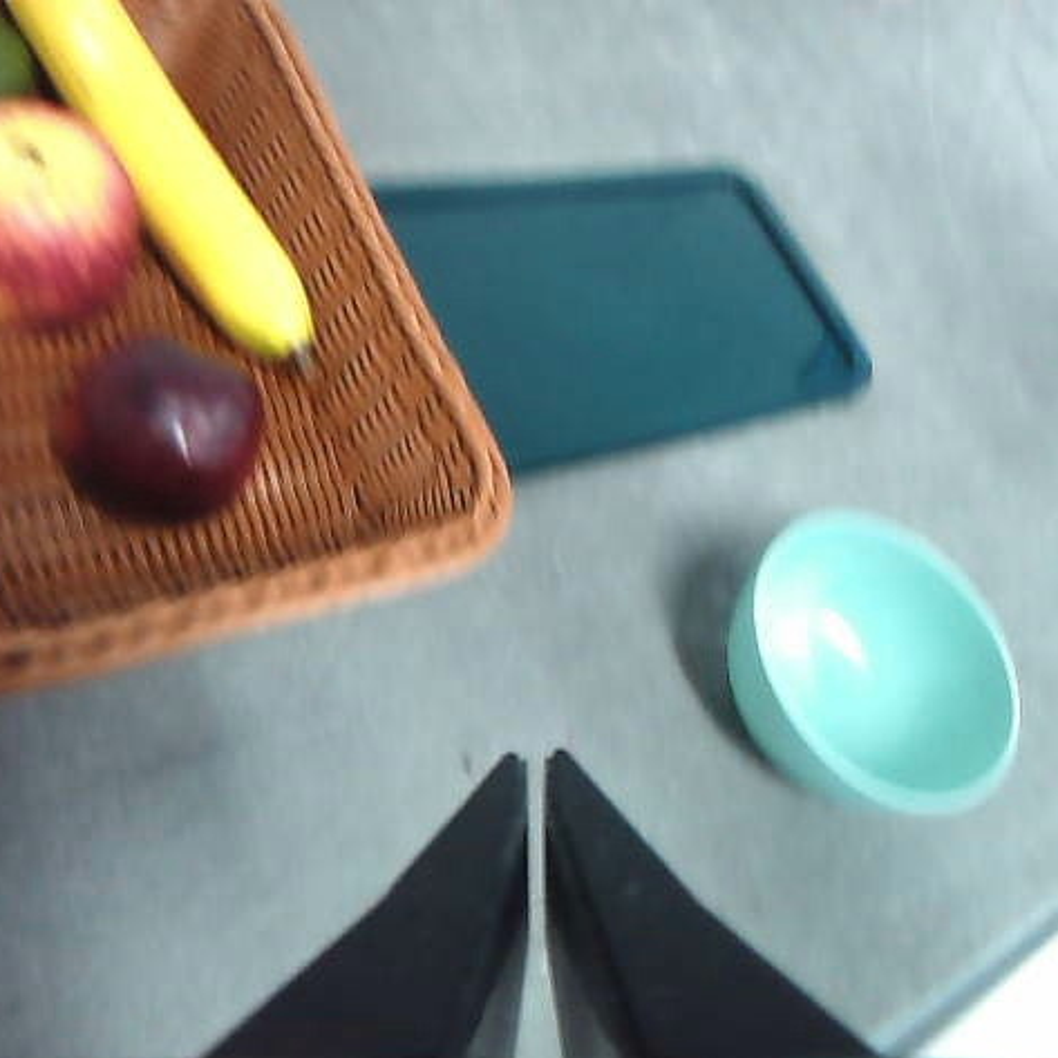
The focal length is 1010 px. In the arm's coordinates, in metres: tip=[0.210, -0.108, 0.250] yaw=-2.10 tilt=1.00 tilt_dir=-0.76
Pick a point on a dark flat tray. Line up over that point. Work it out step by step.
Dark flat tray: at (613, 305)
Spot straight below the gripper: (291, 1054)
Offset right in the picture ~ 0.111 m
Offset up in the picture ~ 0.334 m
Picture right, in the arm's axes = (cos(yaw), sin(yaw)) = (cos(-2.10), sin(-2.10)) = (-0.505, -0.863)
Picture up, in the arm's axes = (-sin(yaw), cos(yaw)) = (0.863, -0.505)
Move = offset right * picture right + offset up * picture up = 0.111 * (-0.505, -0.863) + 0.334 * (0.863, -0.505) = (0.232, -0.264) m
New position = tip + move = (0.210, -0.108) + (0.232, -0.264) = (0.442, -0.372) m
Distance to move = sqrt(0.232**2 + (-0.264)**2) = 0.351 m
Lined up already (within 0.02 m)? 0.351 >= 0.02, so no
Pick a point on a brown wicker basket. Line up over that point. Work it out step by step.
Brown wicker basket: at (253, 558)
Spot straight below the gripper: (291, 1054)
Offset right in the picture ~ -0.037 m
Offset up in the picture ~ 0.156 m
Picture right, in the arm's axes = (cos(yaw), sin(yaw)) = (cos(-2.10), sin(-2.10)) = (-0.505, -0.863)
Picture up, in the arm's axes = (-sin(yaw), cos(yaw)) = (0.863, -0.505)
Move = offset right * picture right + offset up * picture up = -0.037 * (-0.505, -0.863) + 0.156 * (0.863, -0.505) = (0.153, -0.047) m
New position = tip + move = (0.210, -0.108) + (0.153, -0.047) = (0.363, -0.155) m
Distance to move = sqrt(0.153**2 + (-0.047)**2) = 0.160 m
Lined up already (within 0.02 m)? 0.160 >= 0.02, so no
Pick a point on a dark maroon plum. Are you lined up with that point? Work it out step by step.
Dark maroon plum: at (162, 423)
Spot straight below the gripper: (291, 1054)
Offset right in the picture ~ -0.071 m
Offset up in the picture ~ 0.157 m
Picture right, in the arm's axes = (cos(yaw), sin(yaw)) = (cos(-2.10), sin(-2.10)) = (-0.505, -0.863)
Picture up, in the arm's axes = (-sin(yaw), cos(yaw)) = (0.863, -0.505)
Move = offset right * picture right + offset up * picture up = -0.071 * (-0.505, -0.863) + 0.157 * (0.863, -0.505) = (0.171, -0.018) m
New position = tip + move = (0.210, -0.108) + (0.171, -0.018) = (0.381, -0.126) m
Distance to move = sqrt(0.171**2 + (-0.018)**2) = 0.172 m
Lined up (within 0.02 m)? 0.172 >= 0.02, so no
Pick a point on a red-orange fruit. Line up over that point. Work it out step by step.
Red-orange fruit: at (23, 209)
Spot straight below the gripper: (291, 1054)
Offset right in the picture ~ -0.124 m
Offset up in the picture ~ 0.220 m
Picture right, in the arm's axes = (cos(yaw), sin(yaw)) = (cos(-2.10), sin(-2.10)) = (-0.505, -0.863)
Picture up, in the arm's axes = (-sin(yaw), cos(yaw)) = (0.863, -0.505)
Move = offset right * picture right + offset up * picture up = -0.124 * (-0.505, -0.863) + 0.220 * (0.863, -0.505) = (0.252, -0.004) m
New position = tip + move = (0.210, -0.108) + (0.252, -0.004) = (0.462, -0.112) m
Distance to move = sqrt(0.252**2 + (-0.004)**2) = 0.252 m
Lined up already (within 0.02 m)? 0.252 >= 0.02, so no
